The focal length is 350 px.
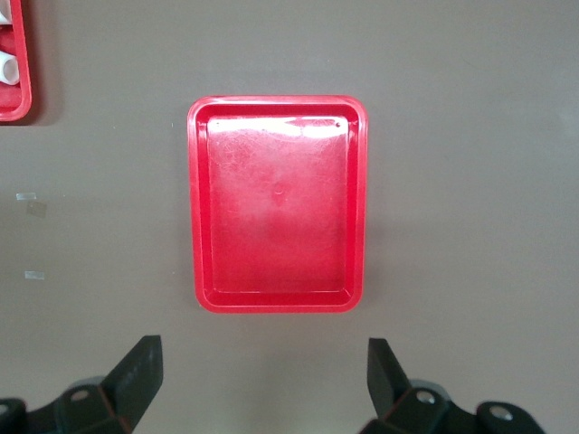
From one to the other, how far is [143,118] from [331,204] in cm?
32.4

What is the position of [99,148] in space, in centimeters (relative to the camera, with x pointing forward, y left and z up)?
(54.9, 30.3, 11.0)

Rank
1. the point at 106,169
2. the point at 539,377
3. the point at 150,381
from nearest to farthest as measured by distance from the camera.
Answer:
the point at 150,381 → the point at 106,169 → the point at 539,377

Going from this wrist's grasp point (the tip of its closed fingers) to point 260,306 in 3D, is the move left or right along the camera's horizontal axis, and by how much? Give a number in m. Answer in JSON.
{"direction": "left", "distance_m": 0.040}

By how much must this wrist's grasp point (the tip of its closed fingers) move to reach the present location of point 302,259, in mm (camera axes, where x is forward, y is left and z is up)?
(412, -29, -8)

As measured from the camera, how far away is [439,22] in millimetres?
523

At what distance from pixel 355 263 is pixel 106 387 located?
468 mm

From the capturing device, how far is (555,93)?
21.25 inches

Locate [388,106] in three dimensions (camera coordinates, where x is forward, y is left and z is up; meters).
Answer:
(0.541, -0.150, 0.174)

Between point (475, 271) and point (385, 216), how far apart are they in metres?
0.181

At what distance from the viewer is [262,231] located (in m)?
0.568

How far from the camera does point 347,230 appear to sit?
0.563 m

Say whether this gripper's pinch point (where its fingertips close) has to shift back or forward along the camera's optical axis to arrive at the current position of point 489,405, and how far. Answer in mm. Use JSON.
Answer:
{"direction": "back", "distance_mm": 65}

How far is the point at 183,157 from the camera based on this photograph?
552 millimetres

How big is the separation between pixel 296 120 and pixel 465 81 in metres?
0.268

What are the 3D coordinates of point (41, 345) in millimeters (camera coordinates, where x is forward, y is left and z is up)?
(598, 432, -220)

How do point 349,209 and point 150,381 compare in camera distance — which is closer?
point 150,381

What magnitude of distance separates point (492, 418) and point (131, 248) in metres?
0.575

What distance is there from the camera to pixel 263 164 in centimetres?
55.1

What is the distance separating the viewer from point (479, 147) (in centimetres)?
55.2

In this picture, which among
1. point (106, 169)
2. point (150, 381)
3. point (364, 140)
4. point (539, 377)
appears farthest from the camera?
point (539, 377)

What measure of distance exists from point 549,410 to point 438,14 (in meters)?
0.702

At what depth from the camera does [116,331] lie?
595 millimetres

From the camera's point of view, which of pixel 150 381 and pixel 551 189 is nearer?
pixel 150 381

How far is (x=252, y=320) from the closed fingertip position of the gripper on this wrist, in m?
0.448

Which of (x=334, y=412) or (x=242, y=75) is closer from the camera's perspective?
(x=242, y=75)

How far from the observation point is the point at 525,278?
585 millimetres
